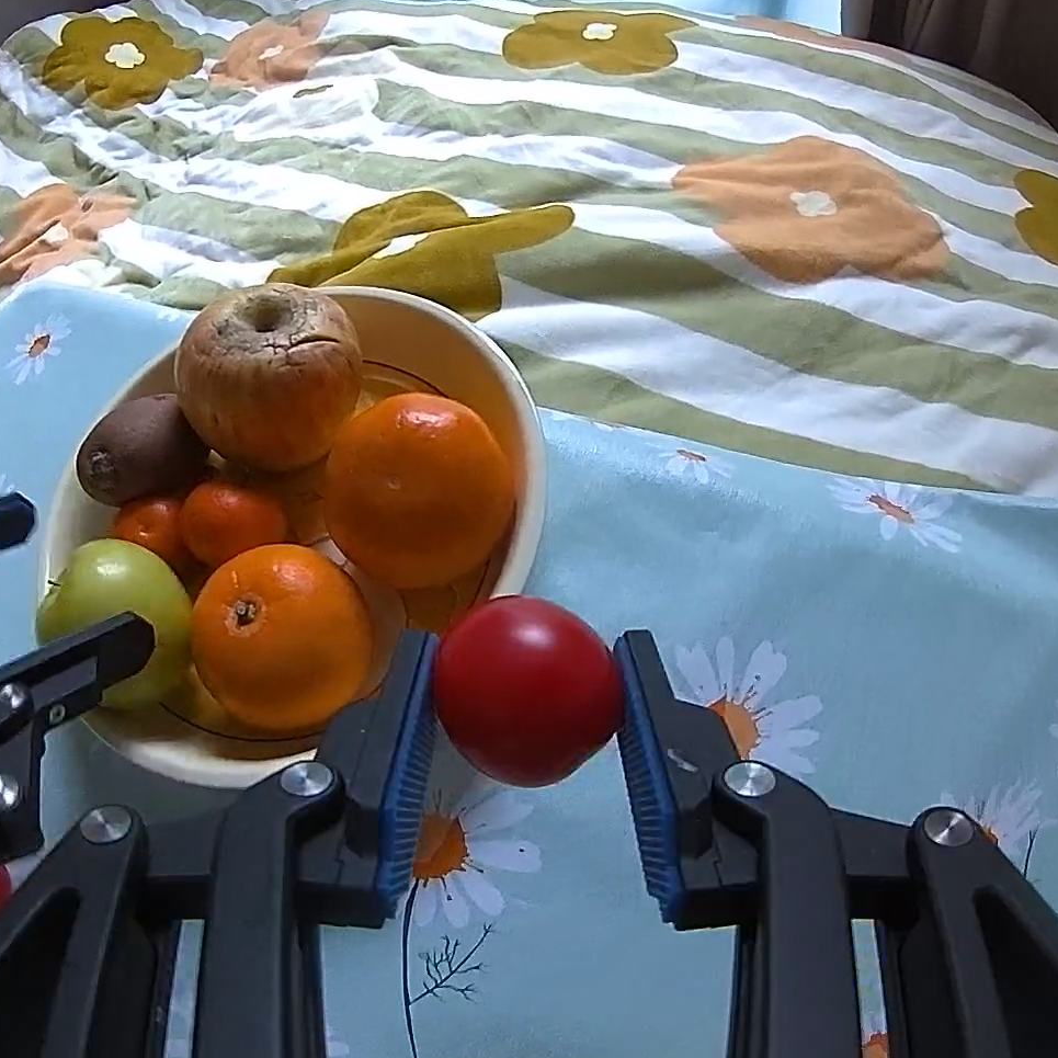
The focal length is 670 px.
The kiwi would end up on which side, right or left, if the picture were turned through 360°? left
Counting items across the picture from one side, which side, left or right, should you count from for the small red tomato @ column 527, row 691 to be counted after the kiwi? left
